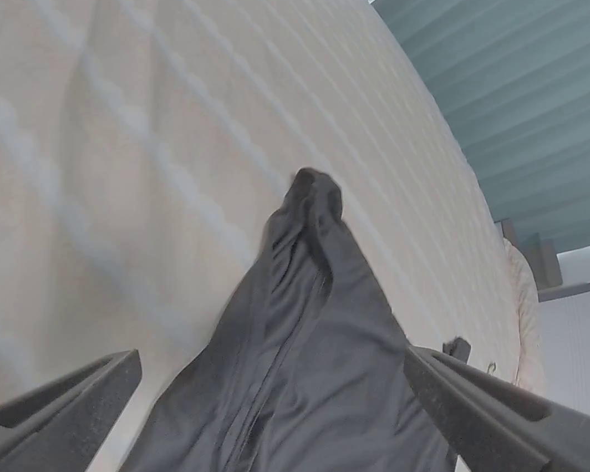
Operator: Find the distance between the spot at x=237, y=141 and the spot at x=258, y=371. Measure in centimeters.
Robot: The direct distance between the spot at x=237, y=141 and the spot at x=258, y=371 works out to 18.3 cm.
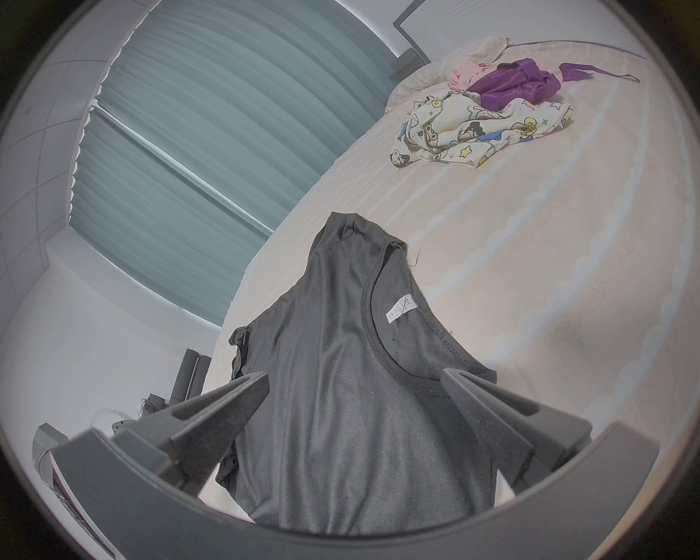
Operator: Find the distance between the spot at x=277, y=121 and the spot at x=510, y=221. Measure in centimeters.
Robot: The direct distance between the spot at x=277, y=121 and the spot at x=510, y=221 works out to 159.1 cm.
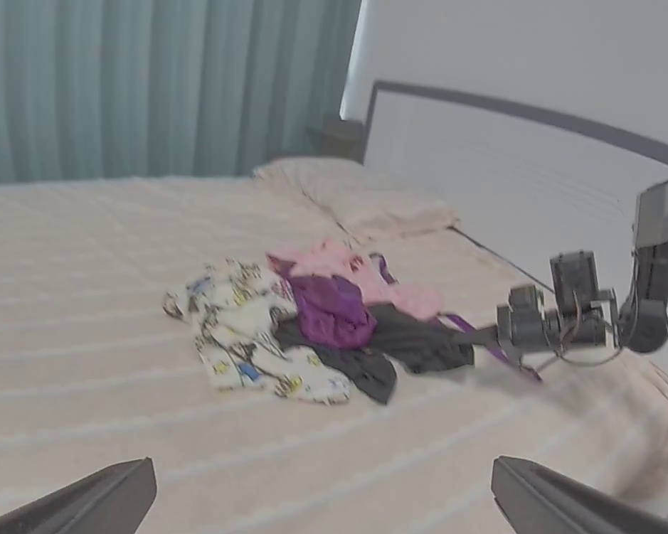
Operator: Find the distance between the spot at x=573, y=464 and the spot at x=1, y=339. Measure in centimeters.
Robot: The direct distance between the spot at x=573, y=464 and the spot at x=1, y=339 works out to 85.9 cm.
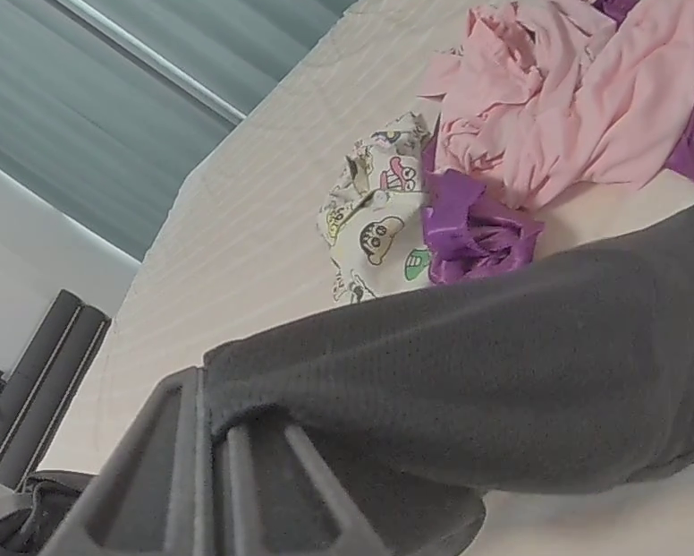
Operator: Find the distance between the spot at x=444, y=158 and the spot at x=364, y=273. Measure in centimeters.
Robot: The direct distance between the spot at x=444, y=158 and the spot at x=364, y=273 works out to 13.6 cm.
